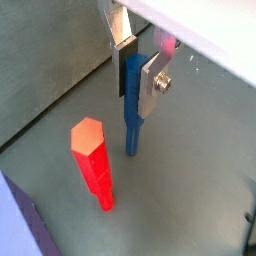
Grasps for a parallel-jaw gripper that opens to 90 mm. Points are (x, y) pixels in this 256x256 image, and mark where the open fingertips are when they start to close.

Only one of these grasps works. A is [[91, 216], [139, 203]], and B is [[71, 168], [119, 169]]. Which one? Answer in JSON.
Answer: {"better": "B", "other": "slips"}

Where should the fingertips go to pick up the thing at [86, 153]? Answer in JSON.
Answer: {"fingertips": [[68, 181], [122, 151]]}

